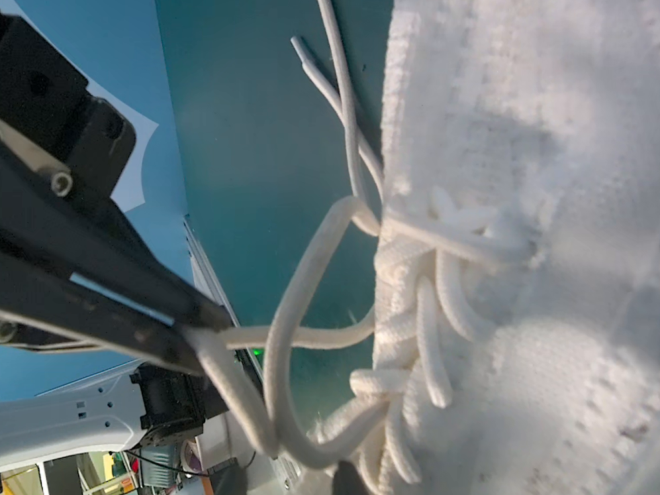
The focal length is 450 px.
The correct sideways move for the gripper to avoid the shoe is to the left.
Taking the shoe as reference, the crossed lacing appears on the left side in the photo.
